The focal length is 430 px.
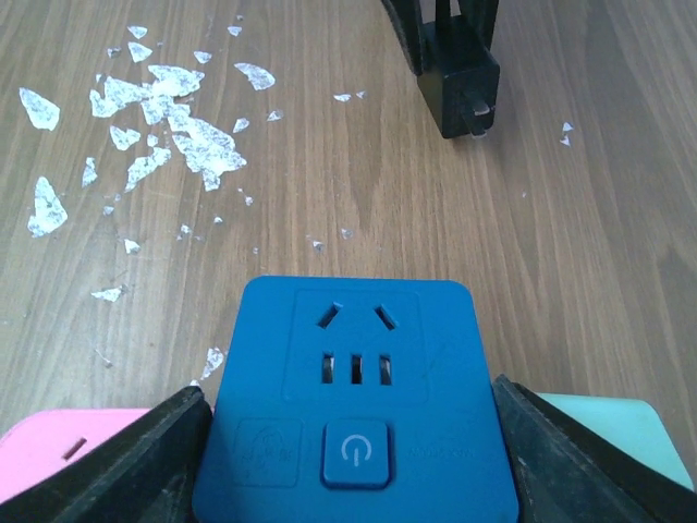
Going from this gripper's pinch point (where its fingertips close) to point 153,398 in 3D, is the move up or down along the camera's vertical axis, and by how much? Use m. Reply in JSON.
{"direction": "down", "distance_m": 0.023}

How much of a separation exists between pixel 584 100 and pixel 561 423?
22.7 centimetres

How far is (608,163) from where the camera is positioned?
0.730 feet

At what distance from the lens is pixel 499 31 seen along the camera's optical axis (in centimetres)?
25.8

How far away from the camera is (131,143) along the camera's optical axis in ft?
0.735

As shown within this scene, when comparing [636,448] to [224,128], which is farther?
[224,128]

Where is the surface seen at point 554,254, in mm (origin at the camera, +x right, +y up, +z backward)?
(98, 4, -203)

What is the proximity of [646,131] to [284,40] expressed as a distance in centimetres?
21.1

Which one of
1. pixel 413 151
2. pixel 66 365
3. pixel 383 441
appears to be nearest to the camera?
pixel 383 441

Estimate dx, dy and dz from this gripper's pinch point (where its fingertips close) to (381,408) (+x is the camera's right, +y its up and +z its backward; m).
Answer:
(0.006, 0.004, 0.011)

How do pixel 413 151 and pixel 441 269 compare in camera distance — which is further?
pixel 413 151

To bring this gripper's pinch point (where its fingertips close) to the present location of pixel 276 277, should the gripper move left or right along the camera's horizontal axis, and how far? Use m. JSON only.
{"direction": "left", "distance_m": 0.019}

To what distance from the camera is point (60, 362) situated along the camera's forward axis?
0.594 feet

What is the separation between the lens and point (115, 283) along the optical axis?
0.638 ft

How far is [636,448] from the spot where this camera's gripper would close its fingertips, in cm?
6.6

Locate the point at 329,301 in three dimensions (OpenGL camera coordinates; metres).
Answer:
(-0.005, -0.009, -0.104)

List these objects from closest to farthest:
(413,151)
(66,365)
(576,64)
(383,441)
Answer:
1. (383,441)
2. (66,365)
3. (413,151)
4. (576,64)

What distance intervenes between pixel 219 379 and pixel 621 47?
29.2cm

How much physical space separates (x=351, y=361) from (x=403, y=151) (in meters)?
0.157

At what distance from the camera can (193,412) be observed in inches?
3.25

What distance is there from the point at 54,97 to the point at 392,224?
0.202m

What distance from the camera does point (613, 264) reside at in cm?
20.1

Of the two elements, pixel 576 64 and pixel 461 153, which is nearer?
pixel 461 153

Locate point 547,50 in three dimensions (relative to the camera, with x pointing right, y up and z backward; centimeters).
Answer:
(11.8, 12.7, -25.2)

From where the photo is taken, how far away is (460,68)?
0.608 ft

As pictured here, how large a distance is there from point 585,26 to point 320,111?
17.6 centimetres

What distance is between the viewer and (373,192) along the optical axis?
0.214 m
